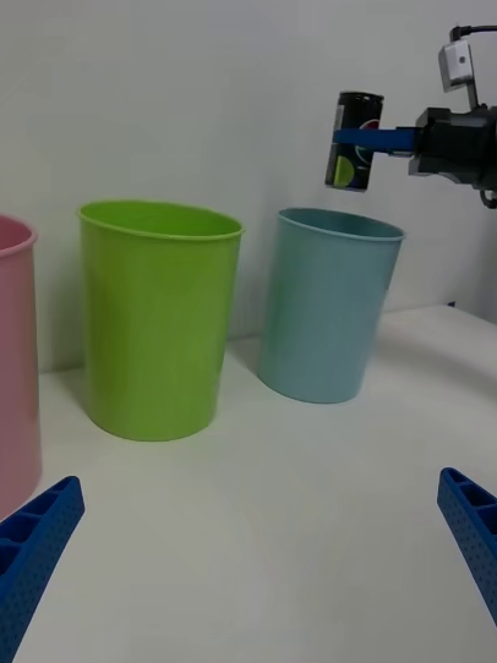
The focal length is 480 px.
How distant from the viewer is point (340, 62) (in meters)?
0.627

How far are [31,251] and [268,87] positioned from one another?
38.3cm

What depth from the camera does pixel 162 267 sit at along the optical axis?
396mm

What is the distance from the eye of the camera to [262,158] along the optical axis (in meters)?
0.619

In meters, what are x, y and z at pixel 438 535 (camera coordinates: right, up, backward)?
(0.163, -0.175, -0.398)

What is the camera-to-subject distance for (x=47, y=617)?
0.301 m

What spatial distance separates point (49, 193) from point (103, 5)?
0.179m

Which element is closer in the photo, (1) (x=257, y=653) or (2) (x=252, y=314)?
(1) (x=257, y=653)

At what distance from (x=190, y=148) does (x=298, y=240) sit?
0.172m

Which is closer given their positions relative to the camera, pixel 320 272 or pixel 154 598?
pixel 154 598

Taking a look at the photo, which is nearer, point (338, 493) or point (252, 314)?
point (338, 493)

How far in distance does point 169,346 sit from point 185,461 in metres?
0.112

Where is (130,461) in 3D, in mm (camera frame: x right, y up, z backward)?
(-109, -121, -443)

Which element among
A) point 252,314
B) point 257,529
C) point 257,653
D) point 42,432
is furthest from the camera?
point 252,314

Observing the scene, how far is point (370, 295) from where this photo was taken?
52.4 cm

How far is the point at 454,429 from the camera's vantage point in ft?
1.820

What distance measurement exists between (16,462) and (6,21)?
14.52 inches

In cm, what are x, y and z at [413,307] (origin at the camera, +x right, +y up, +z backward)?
(33.3, 4.8, -96.2)

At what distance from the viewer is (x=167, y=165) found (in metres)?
0.555

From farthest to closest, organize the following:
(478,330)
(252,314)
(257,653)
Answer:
(478,330) → (252,314) → (257,653)

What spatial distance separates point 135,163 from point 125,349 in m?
0.222

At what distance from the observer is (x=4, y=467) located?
0.357m

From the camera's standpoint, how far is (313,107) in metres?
0.627
